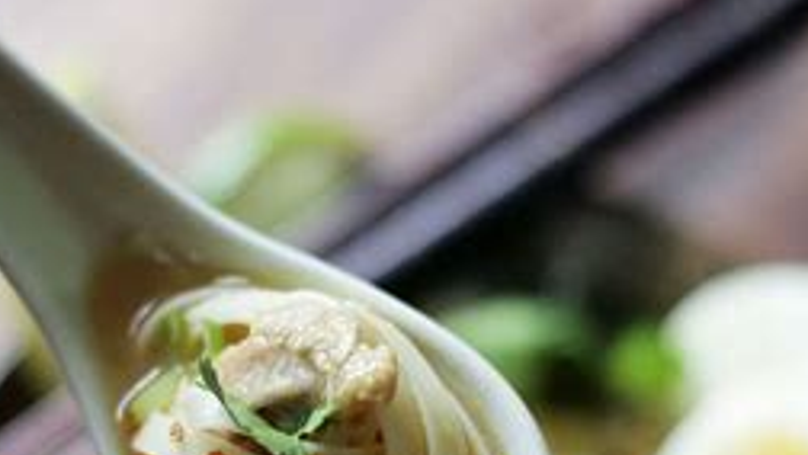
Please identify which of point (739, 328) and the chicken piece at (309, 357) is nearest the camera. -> The chicken piece at (309, 357).
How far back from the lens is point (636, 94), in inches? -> ~19.2 inches.
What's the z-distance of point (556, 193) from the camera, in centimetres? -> ~48.4 centimetres.
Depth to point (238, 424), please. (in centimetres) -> ~34.7 centimetres.
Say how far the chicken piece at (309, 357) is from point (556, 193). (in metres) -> ~0.149 metres.
